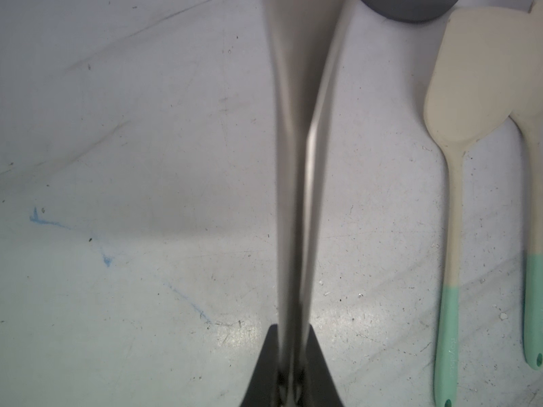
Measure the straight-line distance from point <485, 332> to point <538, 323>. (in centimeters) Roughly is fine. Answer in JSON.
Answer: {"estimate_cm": 5}
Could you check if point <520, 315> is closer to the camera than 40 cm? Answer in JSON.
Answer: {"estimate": true}
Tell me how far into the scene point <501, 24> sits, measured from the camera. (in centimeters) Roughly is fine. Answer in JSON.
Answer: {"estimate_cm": 15}
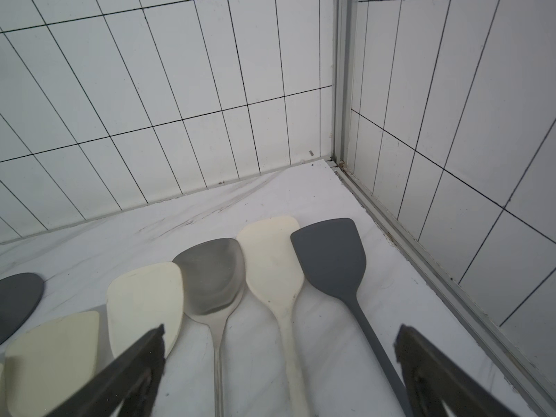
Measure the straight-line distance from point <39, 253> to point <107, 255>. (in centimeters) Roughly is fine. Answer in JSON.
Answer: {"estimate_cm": 15}
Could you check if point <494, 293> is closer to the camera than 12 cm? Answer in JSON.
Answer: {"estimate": false}
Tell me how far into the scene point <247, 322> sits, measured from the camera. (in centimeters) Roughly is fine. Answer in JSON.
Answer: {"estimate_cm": 28}
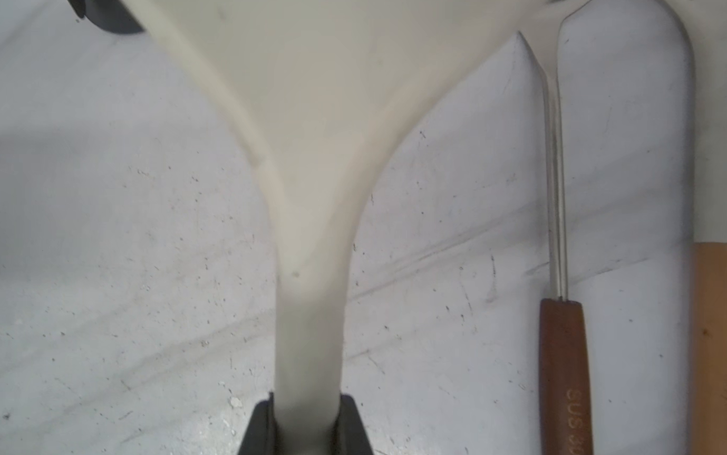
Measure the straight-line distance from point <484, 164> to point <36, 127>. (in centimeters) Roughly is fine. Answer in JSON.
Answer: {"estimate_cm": 36}
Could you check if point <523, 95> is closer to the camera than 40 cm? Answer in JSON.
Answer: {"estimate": true}
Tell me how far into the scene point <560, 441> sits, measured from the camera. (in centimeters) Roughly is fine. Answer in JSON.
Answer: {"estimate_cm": 20}
